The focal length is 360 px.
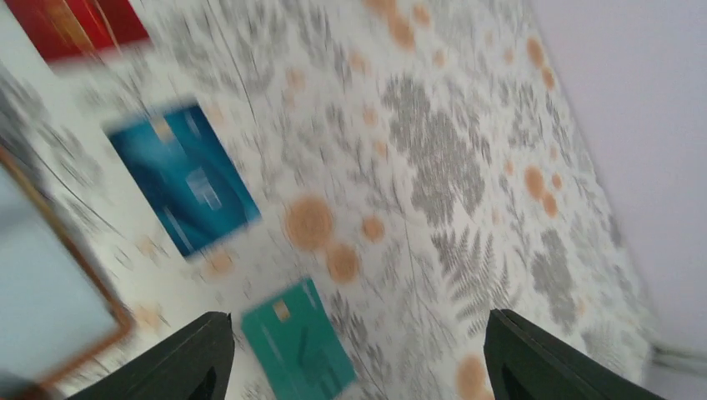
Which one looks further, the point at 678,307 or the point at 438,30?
the point at 678,307

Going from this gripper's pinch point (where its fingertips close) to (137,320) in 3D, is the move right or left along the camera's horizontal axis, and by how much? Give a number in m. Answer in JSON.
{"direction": "left", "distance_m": 0.119}

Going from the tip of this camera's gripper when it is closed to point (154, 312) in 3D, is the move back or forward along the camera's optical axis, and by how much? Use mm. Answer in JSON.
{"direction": "forward", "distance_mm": 100}

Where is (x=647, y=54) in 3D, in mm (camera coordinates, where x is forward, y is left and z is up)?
(423, -349, 177)

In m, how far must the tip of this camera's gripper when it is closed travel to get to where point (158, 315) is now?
0.152

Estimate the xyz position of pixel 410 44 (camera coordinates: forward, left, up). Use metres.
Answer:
(0.337, -0.052, 0.150)

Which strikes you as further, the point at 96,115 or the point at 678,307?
the point at 678,307

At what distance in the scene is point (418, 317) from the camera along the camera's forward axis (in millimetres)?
301

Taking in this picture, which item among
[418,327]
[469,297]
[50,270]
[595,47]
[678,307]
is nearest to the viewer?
[50,270]

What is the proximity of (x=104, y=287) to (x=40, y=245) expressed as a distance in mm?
35

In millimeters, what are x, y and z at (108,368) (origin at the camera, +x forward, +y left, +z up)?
(181, 126, -85)

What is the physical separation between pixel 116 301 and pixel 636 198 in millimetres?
633

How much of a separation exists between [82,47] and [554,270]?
19.20 inches

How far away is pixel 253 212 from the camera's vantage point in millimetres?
233

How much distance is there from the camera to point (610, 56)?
447 millimetres

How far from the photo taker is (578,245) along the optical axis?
0.471m

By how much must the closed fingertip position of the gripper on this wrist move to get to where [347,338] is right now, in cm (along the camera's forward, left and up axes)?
(16.5, 0.8, -6.5)

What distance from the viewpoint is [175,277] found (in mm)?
203

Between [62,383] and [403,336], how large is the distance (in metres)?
0.216

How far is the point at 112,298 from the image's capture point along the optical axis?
185mm

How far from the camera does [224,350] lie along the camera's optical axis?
0.093 metres

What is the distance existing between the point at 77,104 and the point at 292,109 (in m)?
0.124

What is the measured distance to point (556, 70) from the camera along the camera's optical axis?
49.7 centimetres

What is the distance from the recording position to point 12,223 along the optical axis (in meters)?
0.167

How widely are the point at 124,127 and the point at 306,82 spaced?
0.409 ft

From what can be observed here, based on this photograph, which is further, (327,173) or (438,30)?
(438,30)

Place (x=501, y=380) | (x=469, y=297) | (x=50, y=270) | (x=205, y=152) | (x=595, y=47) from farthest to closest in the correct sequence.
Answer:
(x=595, y=47)
(x=469, y=297)
(x=205, y=152)
(x=50, y=270)
(x=501, y=380)
